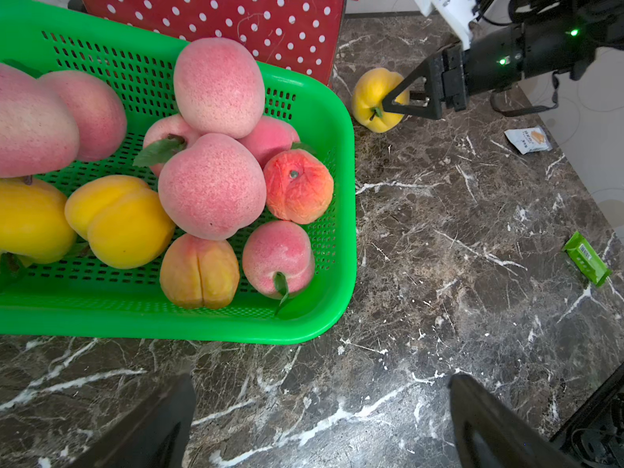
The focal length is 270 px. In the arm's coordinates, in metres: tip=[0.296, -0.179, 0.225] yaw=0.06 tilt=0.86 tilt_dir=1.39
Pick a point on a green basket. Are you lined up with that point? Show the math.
Green basket: at (312, 324)
Spot straight below the gripper: (266, 358)
Gap right in the image ≈ 0.027 m
Gap up in the image ≈ 0.027 m
Image right, in the arm's axes = (cos(yaw), sin(yaw)) = (cos(0.06), sin(0.06)) = (0.998, 0.060)
Image up, in the arm's axes = (-sin(yaw), cos(yaw)) = (-0.060, 0.998)
Move = gap right · image right + gap up · image up = 0.027 · (0.998, 0.060) + 0.027 · (-0.060, 0.998) = (0.025, 0.029) m
New position = tip + move = (0.296, -0.179) + (0.025, 0.029) = (0.321, -0.150) m
Distance to move = √(0.025² + 0.029²) = 0.038 m
Lined up (within 0.02 m)? 0.038 ≥ 0.02, so no
